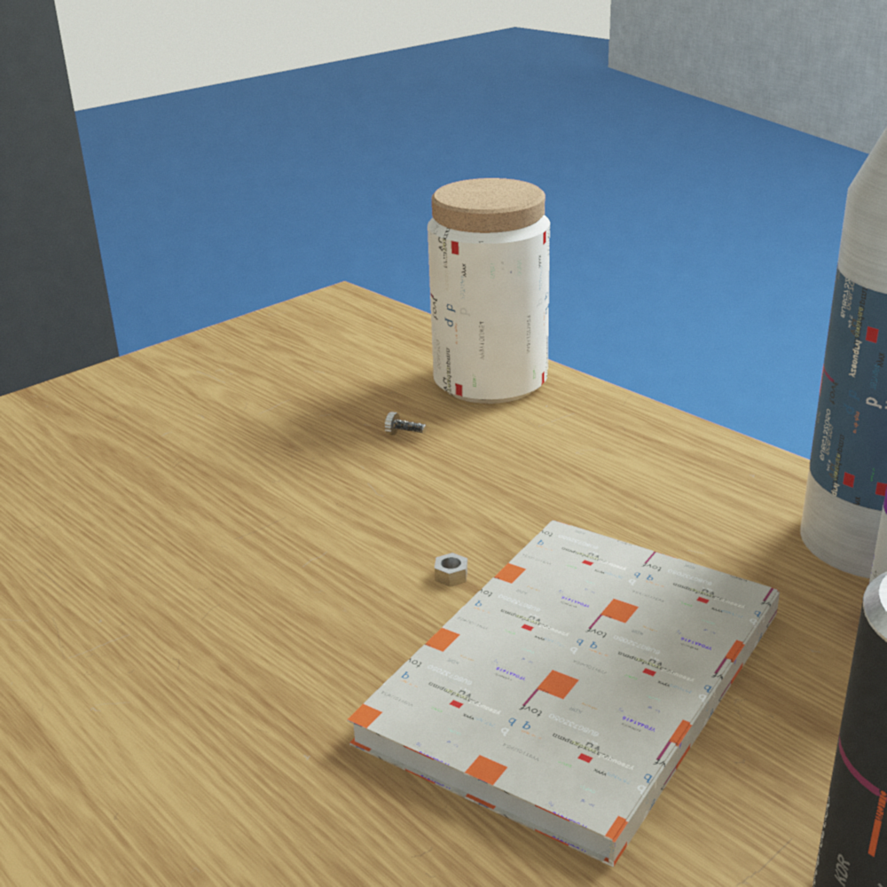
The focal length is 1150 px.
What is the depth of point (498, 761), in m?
0.455
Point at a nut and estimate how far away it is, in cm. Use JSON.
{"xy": [451, 569], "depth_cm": 58.1}
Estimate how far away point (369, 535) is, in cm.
62.7
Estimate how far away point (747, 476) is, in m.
0.669
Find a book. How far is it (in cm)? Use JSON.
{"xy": [570, 685], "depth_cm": 49.3}
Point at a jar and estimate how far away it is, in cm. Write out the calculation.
Location: (489, 289)
Edges: (488, 178), (488, 403)
Apparent size = 403 - 178 = 225 px
True size ≈ 14.6 cm
Depth = focal length × true size / apparent size = 1150 × 14.6 / 225 = 74.6 cm
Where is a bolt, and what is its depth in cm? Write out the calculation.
Location: (398, 424)
Edges: (386, 422), (426, 430)
Apparent size = √((426 - 386)² + (430 - 422)²) = 41 px
True size ≈ 2.6 cm
Depth = focal length × true size / apparent size = 1150 × 2.6 / 41 = 72.9 cm
